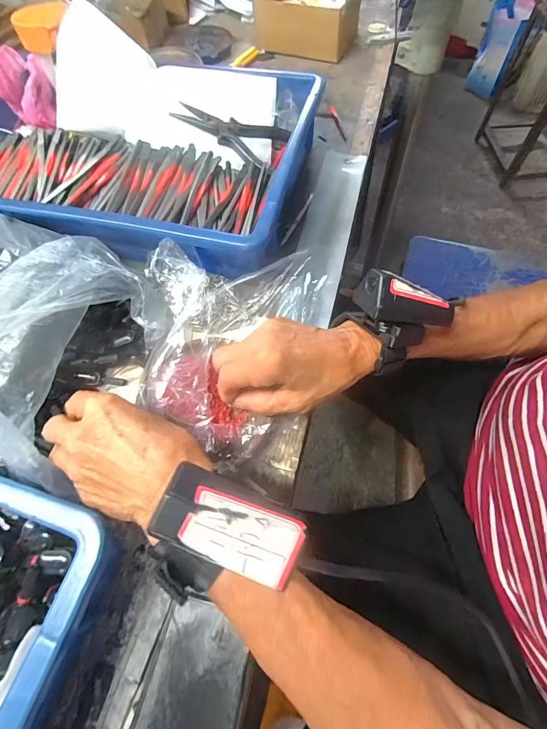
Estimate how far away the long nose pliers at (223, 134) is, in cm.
43.9
